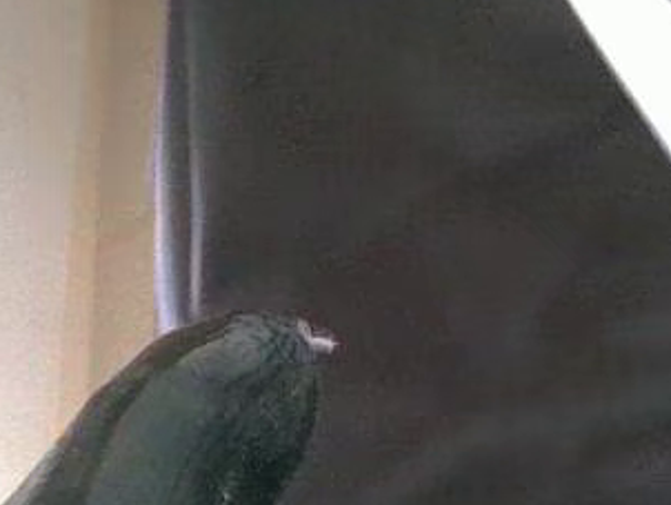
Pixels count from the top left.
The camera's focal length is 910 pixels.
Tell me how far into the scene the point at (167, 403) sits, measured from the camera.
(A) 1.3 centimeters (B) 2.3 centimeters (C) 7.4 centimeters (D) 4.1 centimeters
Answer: C
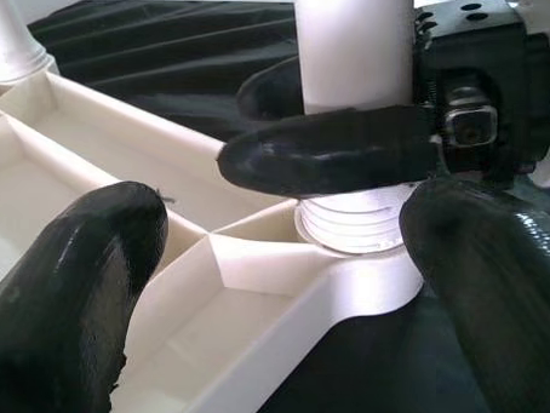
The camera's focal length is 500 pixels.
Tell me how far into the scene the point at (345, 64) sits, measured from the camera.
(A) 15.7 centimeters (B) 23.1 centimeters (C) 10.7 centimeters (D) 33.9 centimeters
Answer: A
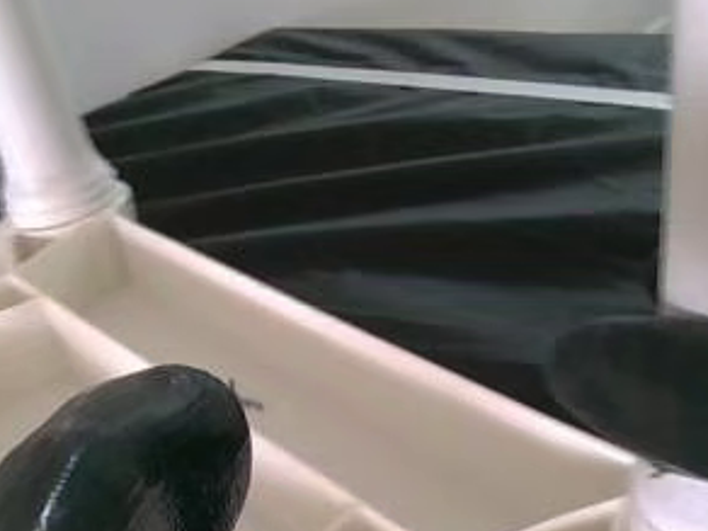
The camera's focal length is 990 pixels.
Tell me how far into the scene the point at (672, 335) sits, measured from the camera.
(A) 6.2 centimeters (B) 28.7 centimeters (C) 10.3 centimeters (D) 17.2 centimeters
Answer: D
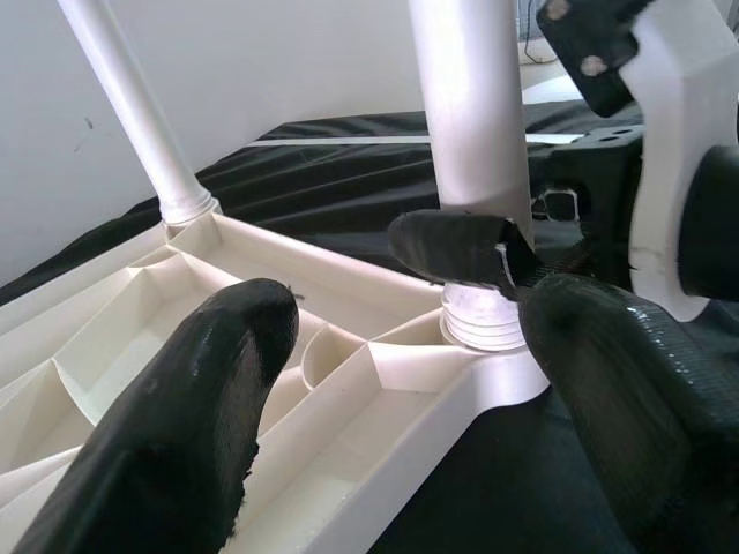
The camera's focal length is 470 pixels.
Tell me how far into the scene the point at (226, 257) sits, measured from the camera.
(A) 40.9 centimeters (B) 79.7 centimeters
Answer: A
